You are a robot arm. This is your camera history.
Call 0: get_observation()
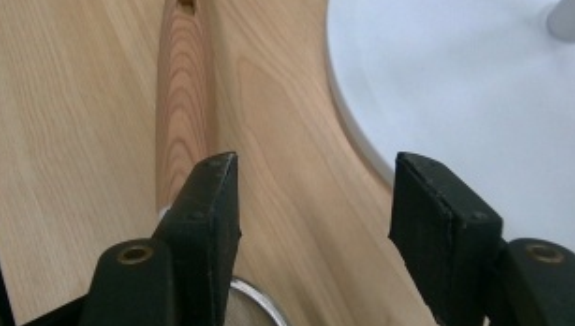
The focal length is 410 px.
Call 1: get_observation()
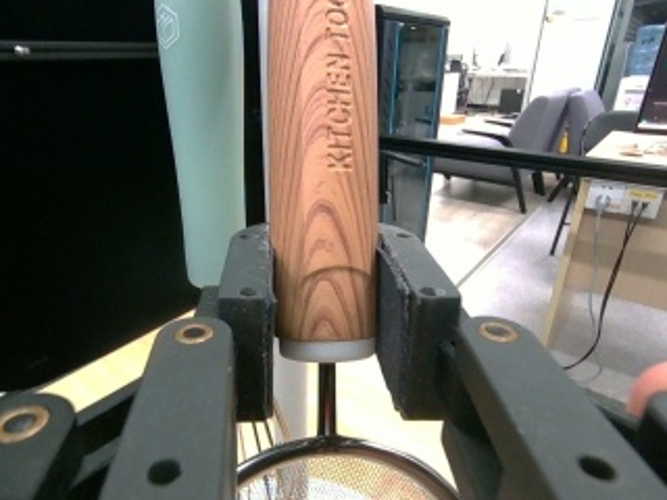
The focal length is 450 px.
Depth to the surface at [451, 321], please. 0.078 meters.
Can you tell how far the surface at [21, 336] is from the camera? 1.077 meters.
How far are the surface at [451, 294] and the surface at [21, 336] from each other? 1.303 meters.
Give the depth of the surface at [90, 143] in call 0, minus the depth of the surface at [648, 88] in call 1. -1.311 meters.
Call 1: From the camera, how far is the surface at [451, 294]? 0.077 meters.
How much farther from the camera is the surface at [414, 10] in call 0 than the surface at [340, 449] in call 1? 0.088 meters.
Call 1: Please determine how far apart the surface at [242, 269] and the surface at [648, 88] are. 1.796 meters.
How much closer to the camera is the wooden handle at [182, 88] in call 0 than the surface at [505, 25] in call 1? 4.425 meters.
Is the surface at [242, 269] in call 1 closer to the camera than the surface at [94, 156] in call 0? Yes.
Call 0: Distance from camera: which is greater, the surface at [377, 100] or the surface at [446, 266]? The surface at [377, 100].
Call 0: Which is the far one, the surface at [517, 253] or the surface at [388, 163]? The surface at [388, 163].
